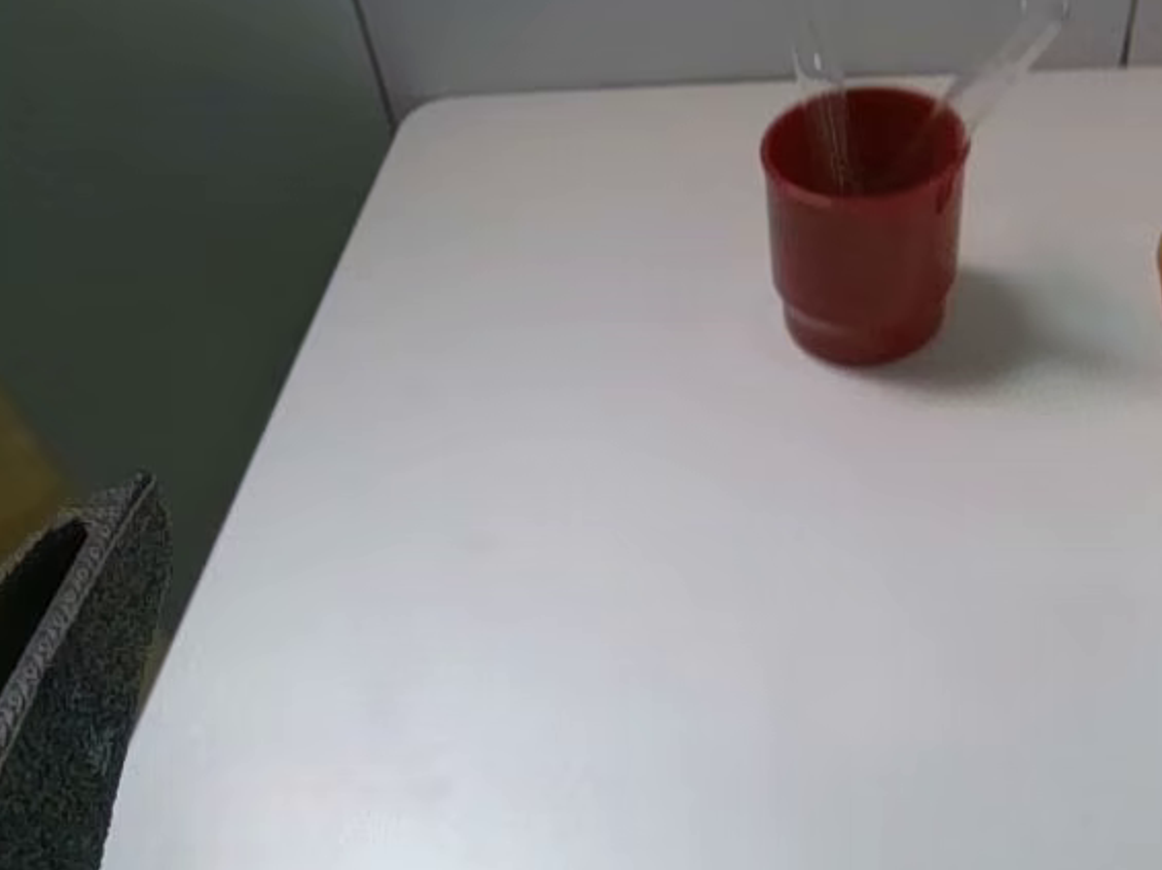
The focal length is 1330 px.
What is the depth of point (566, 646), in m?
0.499
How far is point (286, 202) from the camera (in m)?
0.872
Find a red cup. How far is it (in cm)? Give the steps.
Position in the image: (860, 237)
Endpoints: (858, 89), (884, 360)
Size in pixels = √((884 − 858)² + (360 − 89)²) = 272 px
Real size ≈ 11.3 cm
Depth = focal length × real size ÷ size in pixels = 1330 × 11.3 ÷ 272 = 55.3 cm
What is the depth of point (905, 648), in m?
0.475
